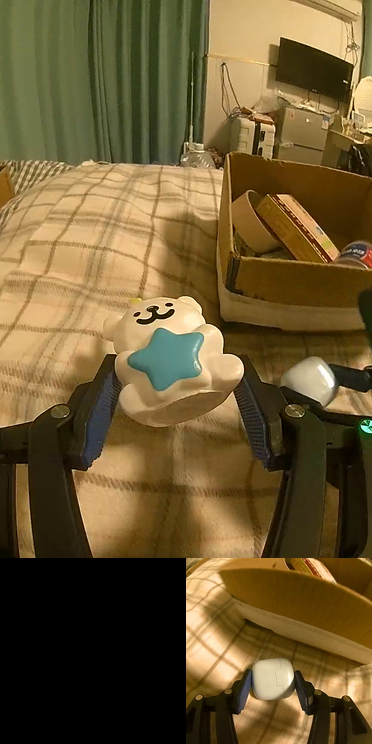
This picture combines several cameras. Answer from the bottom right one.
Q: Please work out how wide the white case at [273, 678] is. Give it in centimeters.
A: The real-world width of the white case at [273, 678] is close to 4.5cm.
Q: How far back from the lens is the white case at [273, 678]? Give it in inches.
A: The distance between the lens and the white case at [273, 678] is 4.0in.
